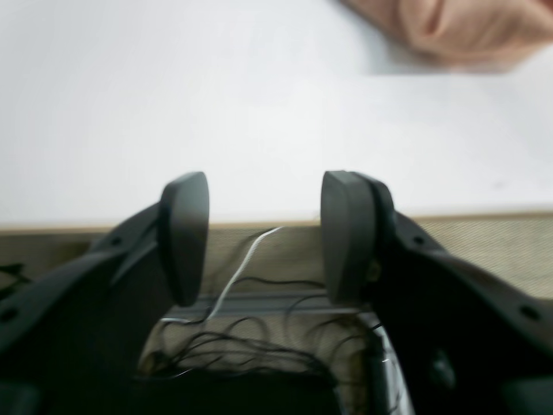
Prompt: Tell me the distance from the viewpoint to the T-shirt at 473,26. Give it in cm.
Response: Approximately 14.6 cm

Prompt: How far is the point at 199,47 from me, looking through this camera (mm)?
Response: Approximately 191 mm

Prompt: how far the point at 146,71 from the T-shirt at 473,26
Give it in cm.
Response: Approximately 17.8 cm

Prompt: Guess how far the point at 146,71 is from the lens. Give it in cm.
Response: Approximately 19.2 cm

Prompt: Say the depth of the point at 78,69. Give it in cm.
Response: Approximately 19.9 cm

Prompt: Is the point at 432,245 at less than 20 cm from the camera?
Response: Yep

